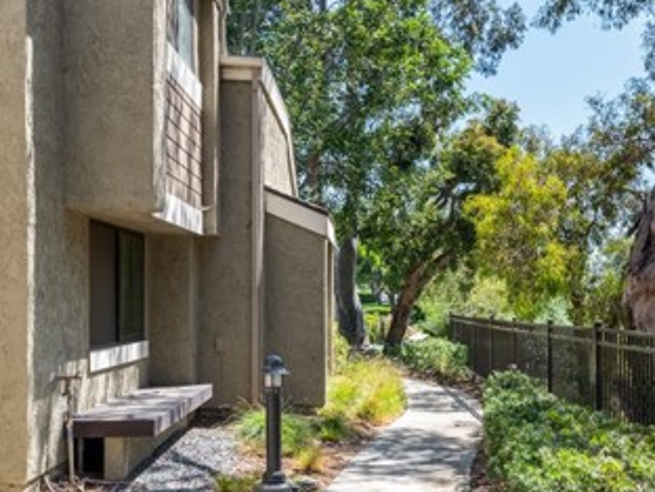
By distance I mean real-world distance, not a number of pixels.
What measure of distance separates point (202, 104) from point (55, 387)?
516cm

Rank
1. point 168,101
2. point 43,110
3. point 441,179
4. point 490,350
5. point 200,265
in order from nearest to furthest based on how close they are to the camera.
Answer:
point 43,110 → point 168,101 → point 200,265 → point 490,350 → point 441,179

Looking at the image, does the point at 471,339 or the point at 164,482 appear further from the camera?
the point at 471,339

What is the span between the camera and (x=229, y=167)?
13.3 metres

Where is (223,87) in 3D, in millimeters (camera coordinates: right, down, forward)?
(-1466, -2245, 13331)

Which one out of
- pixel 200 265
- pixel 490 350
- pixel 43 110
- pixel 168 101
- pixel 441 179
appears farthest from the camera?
pixel 441 179

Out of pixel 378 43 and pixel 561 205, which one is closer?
pixel 561 205

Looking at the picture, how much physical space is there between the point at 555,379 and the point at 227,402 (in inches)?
194

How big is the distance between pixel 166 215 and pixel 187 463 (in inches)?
102

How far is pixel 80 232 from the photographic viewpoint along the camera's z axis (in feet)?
30.2

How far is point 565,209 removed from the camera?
16974 mm

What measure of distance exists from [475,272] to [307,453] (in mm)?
21259

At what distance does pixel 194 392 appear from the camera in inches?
445

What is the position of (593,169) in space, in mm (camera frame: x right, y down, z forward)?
(4750, -1370, 16609)

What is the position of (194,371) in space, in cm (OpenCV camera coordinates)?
(-179, 168, 1271)

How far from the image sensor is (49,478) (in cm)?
826

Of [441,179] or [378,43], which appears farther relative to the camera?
[441,179]

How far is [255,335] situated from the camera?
12907mm

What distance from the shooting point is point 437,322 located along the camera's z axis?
35.6 meters

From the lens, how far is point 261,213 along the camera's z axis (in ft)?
43.6

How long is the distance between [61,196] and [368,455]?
461 cm

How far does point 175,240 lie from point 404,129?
12.8m

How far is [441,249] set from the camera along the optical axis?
28.6m
